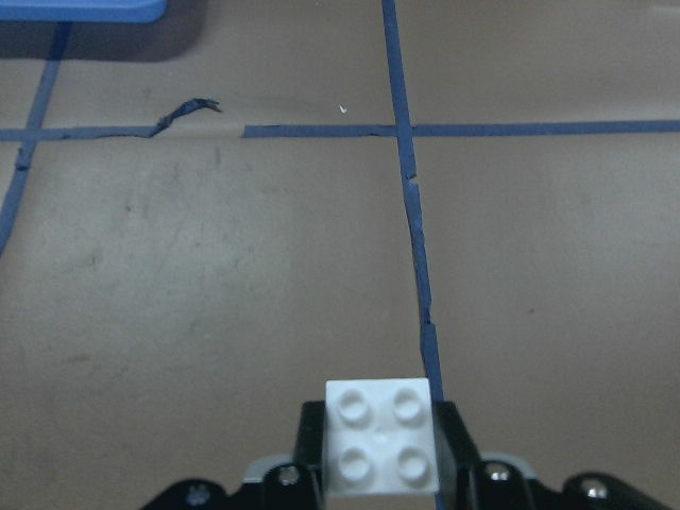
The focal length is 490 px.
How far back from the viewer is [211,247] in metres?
0.29

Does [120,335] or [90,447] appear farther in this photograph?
[120,335]

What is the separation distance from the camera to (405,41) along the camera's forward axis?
366 mm

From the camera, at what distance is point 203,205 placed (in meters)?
0.30

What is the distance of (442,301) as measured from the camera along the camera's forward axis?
10.89 inches

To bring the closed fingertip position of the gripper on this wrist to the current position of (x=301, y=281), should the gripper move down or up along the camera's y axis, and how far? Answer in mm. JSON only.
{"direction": "up", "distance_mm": 43}

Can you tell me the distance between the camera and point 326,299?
0.902ft

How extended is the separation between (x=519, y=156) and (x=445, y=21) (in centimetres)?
13.2

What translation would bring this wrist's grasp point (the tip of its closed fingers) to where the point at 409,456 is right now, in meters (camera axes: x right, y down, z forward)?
(0.008, 0.000, -0.018)

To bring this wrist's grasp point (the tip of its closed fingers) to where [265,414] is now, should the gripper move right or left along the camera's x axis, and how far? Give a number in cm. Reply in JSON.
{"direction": "left", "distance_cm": 5.0}

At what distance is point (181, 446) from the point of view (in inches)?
9.40

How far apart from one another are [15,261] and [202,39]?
198mm

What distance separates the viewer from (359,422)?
0.15m

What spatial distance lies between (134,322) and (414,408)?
178 mm

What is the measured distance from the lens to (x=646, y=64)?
36.4cm

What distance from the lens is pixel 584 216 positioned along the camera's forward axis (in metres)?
0.30

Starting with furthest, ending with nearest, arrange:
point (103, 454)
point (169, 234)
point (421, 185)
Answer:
point (421, 185) > point (169, 234) > point (103, 454)

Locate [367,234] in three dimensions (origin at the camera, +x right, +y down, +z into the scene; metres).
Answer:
(0.015, -0.012, 0.293)

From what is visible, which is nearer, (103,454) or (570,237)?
(103,454)

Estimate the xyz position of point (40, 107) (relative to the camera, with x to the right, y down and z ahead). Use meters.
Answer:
(-0.200, -0.098, 0.326)

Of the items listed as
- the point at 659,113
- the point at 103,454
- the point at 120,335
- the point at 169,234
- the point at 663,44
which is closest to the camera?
the point at 103,454

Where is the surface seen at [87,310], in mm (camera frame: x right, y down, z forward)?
(-138, 30, 267)

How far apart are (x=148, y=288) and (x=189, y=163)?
86 mm

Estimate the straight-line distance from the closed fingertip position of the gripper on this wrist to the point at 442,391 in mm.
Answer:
103

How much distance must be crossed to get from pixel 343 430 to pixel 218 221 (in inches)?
7.10

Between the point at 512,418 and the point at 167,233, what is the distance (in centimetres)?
21.5

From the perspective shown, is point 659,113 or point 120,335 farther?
point 659,113
